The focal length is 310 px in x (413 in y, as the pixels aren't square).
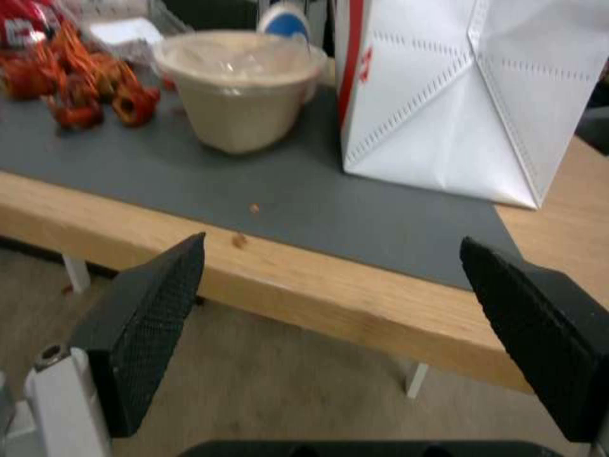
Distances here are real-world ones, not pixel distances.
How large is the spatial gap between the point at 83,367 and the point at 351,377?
112.2 cm

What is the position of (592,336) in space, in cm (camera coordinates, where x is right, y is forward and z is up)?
(6.6, 7.0, -1.8)

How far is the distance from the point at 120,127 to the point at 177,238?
0.17 metres

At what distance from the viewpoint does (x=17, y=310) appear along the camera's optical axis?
112.3cm

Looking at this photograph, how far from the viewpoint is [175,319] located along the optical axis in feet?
0.31

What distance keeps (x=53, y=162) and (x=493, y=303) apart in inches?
12.52

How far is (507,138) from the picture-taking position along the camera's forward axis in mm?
284

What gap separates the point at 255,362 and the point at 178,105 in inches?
33.42

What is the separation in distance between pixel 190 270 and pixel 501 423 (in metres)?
1.28

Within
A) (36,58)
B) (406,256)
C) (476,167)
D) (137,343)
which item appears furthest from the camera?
(36,58)

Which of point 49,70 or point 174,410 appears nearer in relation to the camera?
point 49,70

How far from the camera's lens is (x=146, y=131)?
0.32 meters

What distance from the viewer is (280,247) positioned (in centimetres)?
21.8

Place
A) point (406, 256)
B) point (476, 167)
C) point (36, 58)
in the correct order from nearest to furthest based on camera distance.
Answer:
point (406, 256) → point (476, 167) → point (36, 58)

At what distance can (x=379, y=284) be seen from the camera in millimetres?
204

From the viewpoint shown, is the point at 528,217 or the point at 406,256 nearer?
the point at 406,256

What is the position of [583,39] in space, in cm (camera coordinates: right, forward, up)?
(22.4, 24.5, 11.7)

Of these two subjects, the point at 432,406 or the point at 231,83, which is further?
the point at 432,406

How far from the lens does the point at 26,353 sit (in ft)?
3.34

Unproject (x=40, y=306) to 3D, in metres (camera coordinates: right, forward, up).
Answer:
(-0.996, 1.146, -0.211)

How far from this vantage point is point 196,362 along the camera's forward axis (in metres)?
1.06

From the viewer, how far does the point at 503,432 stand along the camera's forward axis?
1.02 metres

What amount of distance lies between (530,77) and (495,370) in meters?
0.20
